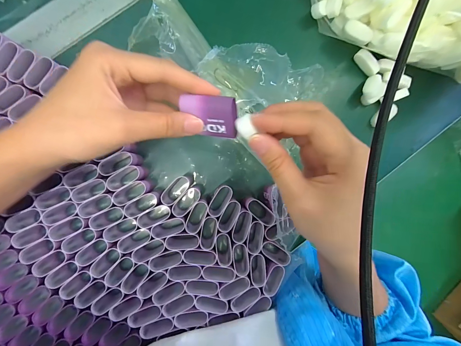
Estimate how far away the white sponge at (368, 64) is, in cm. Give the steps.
Edge pixels: (357, 51), (376, 74)
Real size: about 3.6 cm
Size in the image = sqrt((376 - 357)^2 + (74 - 51)^2) = 30 px
Focal length: about 250 px
Depth = focal length * real size / size in the image = 250 * 3.6 / 30 = 30.0 cm
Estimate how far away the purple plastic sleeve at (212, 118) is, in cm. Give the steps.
Edge pixels: (179, 109), (237, 109)
Real size: about 4.5 cm
Size in the image = 237 - 179 = 58 px
Depth = focal length * real size / size in the image = 250 * 4.5 / 58 = 19.4 cm
